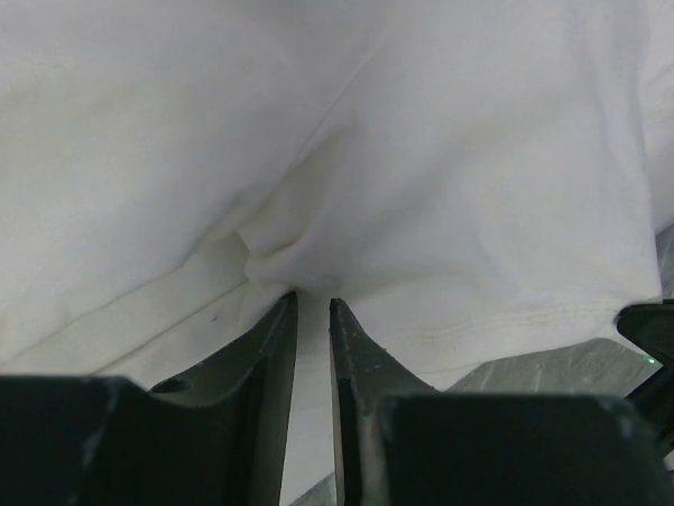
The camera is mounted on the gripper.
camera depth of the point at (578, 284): 18.9 cm
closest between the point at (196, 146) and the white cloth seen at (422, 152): the point at (196, 146)
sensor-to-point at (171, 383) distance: 7.5 cm
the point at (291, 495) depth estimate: 20.2 cm
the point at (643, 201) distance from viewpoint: 18.5 cm
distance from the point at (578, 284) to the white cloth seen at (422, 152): 9.8 cm
